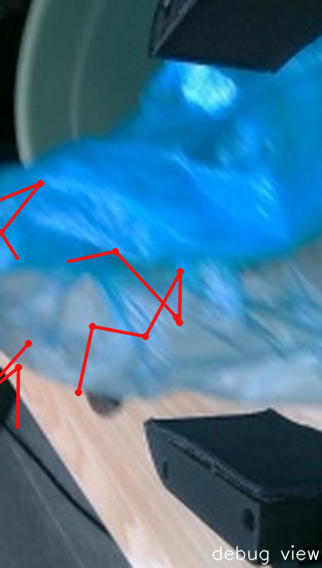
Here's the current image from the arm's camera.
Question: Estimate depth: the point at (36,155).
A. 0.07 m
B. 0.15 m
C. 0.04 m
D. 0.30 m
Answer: D

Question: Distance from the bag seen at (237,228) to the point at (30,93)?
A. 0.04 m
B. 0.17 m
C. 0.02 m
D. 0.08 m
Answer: B

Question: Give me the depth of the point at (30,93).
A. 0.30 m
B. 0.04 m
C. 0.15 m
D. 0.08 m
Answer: A

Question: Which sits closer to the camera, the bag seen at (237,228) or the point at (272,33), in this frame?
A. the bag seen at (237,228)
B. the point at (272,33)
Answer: B

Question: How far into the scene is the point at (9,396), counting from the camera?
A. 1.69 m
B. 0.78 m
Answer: A

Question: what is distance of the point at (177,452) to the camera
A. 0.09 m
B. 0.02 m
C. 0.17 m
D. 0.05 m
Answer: A

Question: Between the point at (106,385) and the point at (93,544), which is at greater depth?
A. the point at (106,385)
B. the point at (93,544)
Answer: B

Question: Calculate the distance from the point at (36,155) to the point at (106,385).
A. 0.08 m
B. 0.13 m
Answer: B

